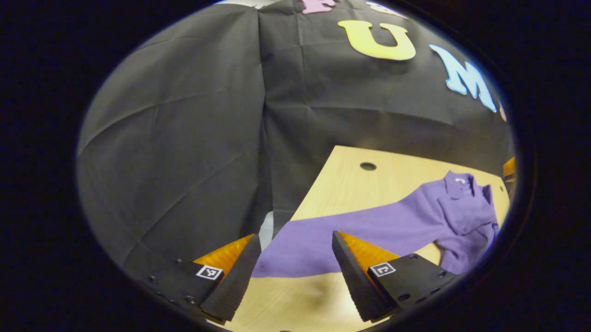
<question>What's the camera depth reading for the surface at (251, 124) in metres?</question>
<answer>0.742 m</answer>
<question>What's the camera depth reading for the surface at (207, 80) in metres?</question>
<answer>0.433 m</answer>
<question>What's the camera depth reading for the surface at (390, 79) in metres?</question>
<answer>0.408 m</answer>
